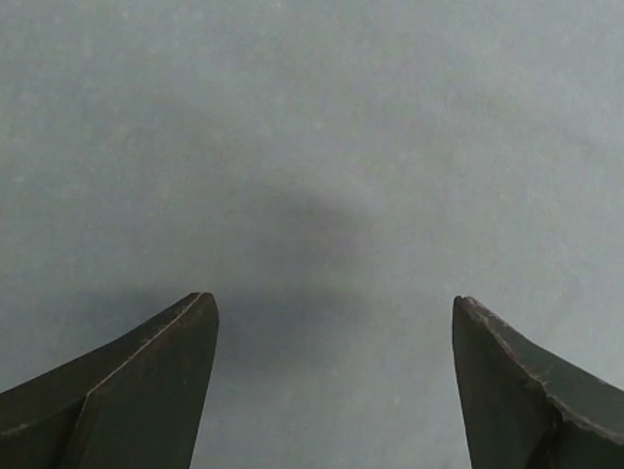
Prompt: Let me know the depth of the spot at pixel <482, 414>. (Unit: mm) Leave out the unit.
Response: 112

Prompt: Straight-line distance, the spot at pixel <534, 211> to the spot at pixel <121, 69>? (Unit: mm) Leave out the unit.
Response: 152

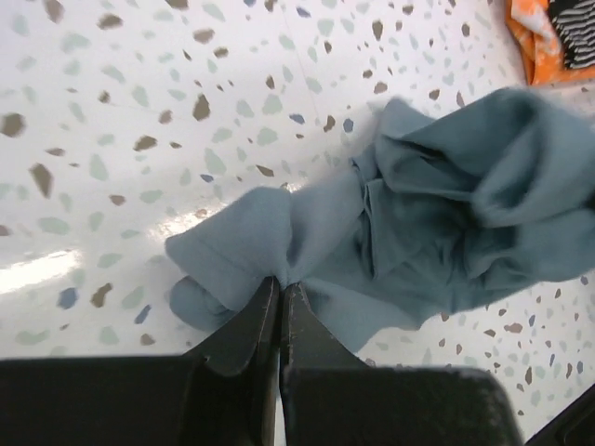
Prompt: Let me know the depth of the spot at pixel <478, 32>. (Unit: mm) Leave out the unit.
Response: 473

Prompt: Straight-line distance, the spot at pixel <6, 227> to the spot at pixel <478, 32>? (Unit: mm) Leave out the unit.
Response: 555

